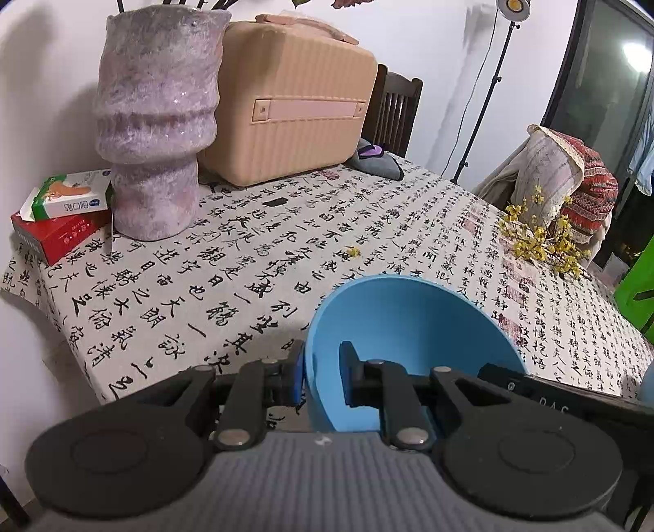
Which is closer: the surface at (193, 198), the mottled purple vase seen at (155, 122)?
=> The mottled purple vase seen at (155, 122).
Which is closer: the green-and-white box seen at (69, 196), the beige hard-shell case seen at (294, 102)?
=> The green-and-white box.
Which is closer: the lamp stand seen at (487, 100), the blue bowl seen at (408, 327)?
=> The blue bowl.
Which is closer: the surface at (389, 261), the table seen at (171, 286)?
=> The table seen at (171, 286).
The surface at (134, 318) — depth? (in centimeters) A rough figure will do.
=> 23 centimeters.
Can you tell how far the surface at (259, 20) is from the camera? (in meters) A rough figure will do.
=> 0.29 meters.
